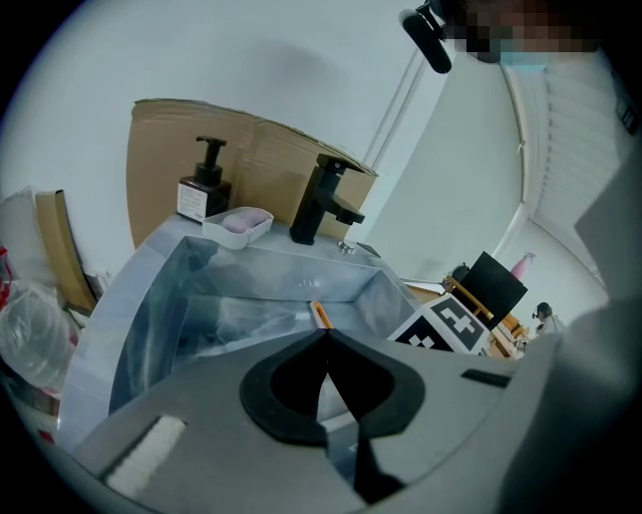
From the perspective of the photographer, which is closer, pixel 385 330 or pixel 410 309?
pixel 410 309

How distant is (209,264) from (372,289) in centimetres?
36.9

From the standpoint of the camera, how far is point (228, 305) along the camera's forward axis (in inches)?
10.27

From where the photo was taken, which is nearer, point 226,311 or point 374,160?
point 226,311

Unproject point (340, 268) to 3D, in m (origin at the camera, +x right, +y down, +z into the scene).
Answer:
(0.037, 0.027, 0.325)

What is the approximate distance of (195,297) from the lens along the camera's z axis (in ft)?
0.77

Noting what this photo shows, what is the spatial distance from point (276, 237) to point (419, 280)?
152.0 cm

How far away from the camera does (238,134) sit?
22.6 centimetres

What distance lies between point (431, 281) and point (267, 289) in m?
1.81

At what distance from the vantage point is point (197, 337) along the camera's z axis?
0.600 feet

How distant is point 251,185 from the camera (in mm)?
293

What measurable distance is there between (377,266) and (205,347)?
39.5cm

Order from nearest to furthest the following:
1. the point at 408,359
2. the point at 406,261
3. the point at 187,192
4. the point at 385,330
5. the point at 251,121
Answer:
the point at 408,359, the point at 187,192, the point at 251,121, the point at 385,330, the point at 406,261

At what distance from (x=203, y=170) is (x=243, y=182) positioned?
0.357ft

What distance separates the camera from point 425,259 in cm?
113.4

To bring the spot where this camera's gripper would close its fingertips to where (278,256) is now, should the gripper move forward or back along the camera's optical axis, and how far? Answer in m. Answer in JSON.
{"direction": "forward", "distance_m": 0.147}

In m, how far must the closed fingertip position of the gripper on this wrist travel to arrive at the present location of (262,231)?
0.21

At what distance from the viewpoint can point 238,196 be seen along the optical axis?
0.30m

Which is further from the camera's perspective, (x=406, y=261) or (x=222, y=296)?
(x=406, y=261)

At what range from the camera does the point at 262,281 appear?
278mm

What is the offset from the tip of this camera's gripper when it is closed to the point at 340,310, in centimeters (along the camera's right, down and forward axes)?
(3.7, 9.0, 27.2)

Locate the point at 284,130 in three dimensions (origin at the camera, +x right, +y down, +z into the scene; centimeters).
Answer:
(-7.9, -25.6, 24.9)

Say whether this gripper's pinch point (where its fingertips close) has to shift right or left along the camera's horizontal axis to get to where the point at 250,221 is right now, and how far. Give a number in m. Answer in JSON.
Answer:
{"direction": "left", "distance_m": 0.128}

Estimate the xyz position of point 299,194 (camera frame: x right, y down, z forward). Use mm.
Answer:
(-55, -144, 335)

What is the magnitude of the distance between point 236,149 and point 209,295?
298mm

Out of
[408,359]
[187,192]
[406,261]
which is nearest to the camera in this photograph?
[408,359]

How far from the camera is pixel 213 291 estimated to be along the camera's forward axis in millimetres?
254
